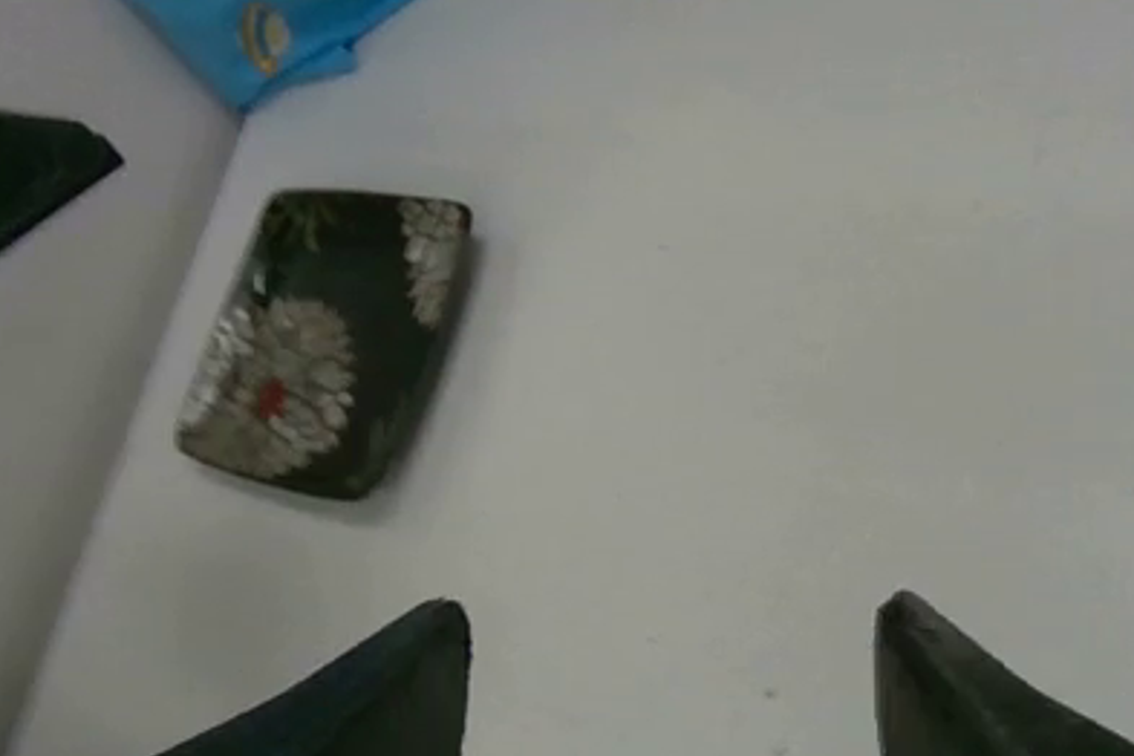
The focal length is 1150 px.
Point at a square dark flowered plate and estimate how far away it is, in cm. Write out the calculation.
Location: (321, 356)
Edges: (274, 484), (383, 195)
Apparent span = sqrt((383 - 274)^2 + (484 - 195)^2) = 309 px
Actual span: about 19.1 cm
Depth = focal length * actual span / apparent span = 1150 * 19.1 / 309 = 71.1 cm
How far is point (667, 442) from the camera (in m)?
0.59
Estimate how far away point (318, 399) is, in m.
0.70
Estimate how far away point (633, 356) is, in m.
0.61
